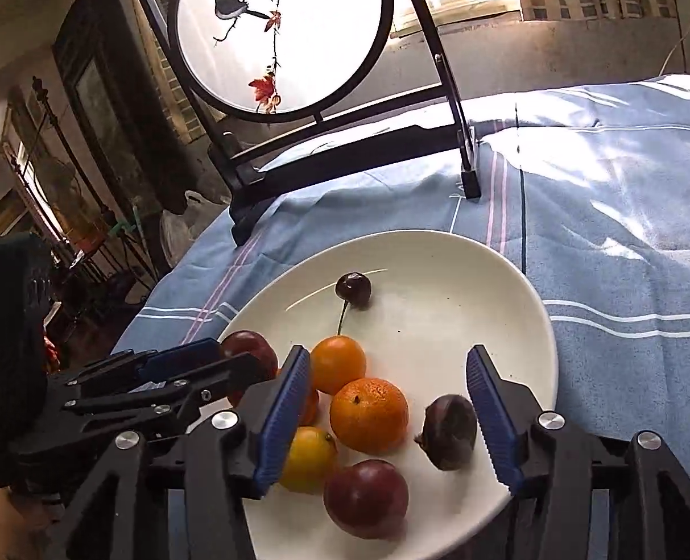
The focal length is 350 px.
* **range to the shrivelled fruit at <448, 432>:** 14.6 cm.
* **range to the plate at <502, 287>:** 20.3 cm.
* **range to the spot at pixel <330, 90>:** 38.4 cm.
